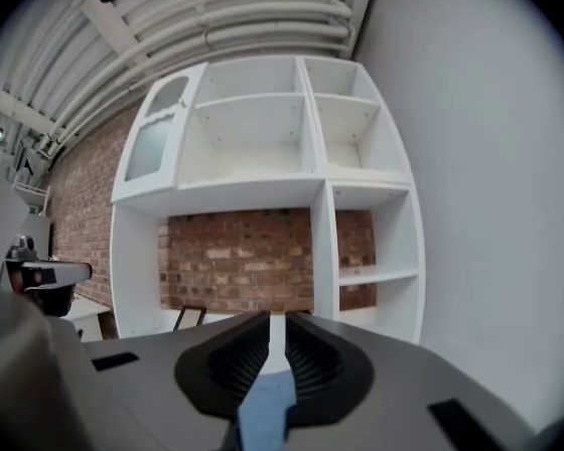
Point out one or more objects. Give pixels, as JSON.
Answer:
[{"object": "book", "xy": [264, 413]}]

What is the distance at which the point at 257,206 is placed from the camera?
581 mm

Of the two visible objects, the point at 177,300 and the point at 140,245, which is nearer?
the point at 140,245

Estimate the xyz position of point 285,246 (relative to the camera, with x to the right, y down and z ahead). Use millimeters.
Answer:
(15, 88, 640)

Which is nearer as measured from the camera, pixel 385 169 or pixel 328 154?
pixel 385 169

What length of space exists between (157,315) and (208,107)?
865 millimetres

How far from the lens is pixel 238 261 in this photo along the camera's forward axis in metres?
0.629

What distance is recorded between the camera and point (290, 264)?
62.6 centimetres

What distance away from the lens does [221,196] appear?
0.452m

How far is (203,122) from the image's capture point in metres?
0.487

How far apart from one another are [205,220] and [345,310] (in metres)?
0.757

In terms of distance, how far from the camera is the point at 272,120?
0.527 metres

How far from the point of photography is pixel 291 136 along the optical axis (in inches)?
24.34

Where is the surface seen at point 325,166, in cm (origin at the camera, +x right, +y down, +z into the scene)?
(11.3, -15.4, 37.9)

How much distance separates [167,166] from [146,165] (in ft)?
0.348

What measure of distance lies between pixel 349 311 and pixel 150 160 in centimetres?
89.2

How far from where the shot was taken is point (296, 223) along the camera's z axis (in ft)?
2.153
